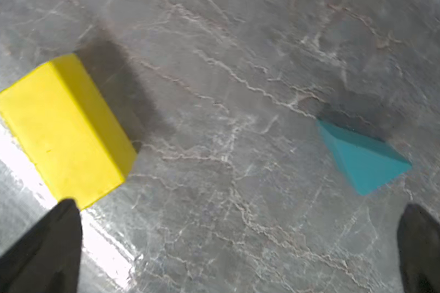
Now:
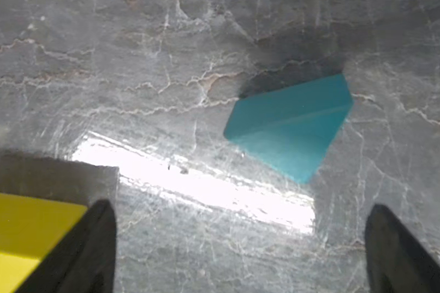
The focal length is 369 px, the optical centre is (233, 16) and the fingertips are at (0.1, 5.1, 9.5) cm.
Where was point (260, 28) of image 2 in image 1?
[356, 84]
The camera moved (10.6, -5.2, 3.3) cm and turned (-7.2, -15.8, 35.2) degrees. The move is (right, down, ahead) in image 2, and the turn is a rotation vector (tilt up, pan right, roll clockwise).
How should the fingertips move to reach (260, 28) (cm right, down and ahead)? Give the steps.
Same point in image 1: (356, 84)
Lens distortion: small
With the camera's turn undone = (356, 84) rotated by (7.2, 15.8, -35.2) degrees = (483, -83)
Shift in x = 483 - 260 = 223 px
Pixels from centre = 483 - 233 = 250 px
Depth = (focal length × move right - pixels from centre × move ahead) / shift = (369 × 10.6 - 250 × 3.3) / 223 = (3911.4 - 825) / 223 = 3086.4 / 223 = 13.8 cm
Right of the camera = (x - centre x) × depth / focal length = (260 - 233) × 13.8 / 369 = 1.0 cm
Down from the camera = (y - centre y) × depth / focal length = (28 - 16) × 13.8 / 369 = 0.4 cm
Offset = (right, down, depth) - fingertips = (1.0, 0.4, 13.8) - (0.1, 5.1, 9.5) = (0.9, -4.7, 4.3) cm
Would the fingertips close on that exact spot? no
